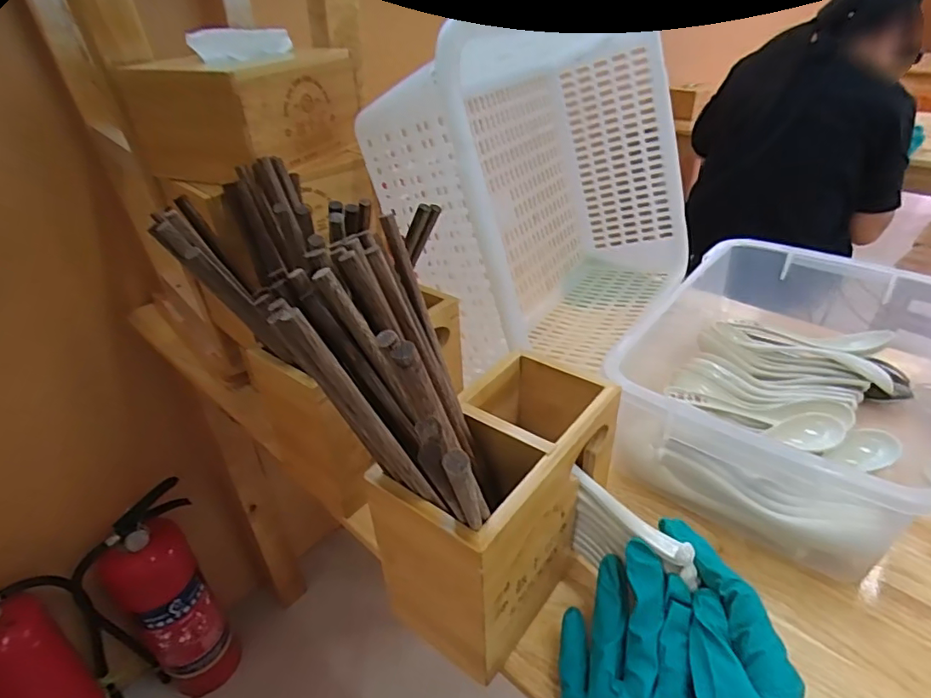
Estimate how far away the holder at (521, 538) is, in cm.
37.4
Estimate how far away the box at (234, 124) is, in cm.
48.8
